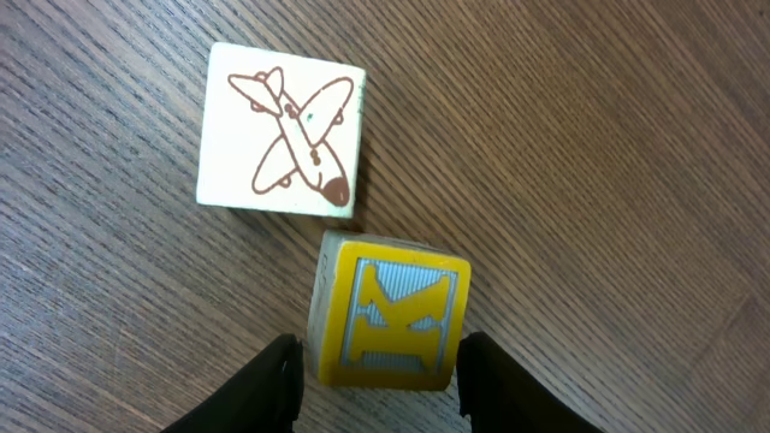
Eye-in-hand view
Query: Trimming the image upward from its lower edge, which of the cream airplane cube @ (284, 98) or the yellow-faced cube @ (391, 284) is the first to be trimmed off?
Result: The yellow-faced cube
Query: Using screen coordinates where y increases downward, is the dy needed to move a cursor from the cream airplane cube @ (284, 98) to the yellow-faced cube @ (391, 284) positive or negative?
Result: Positive
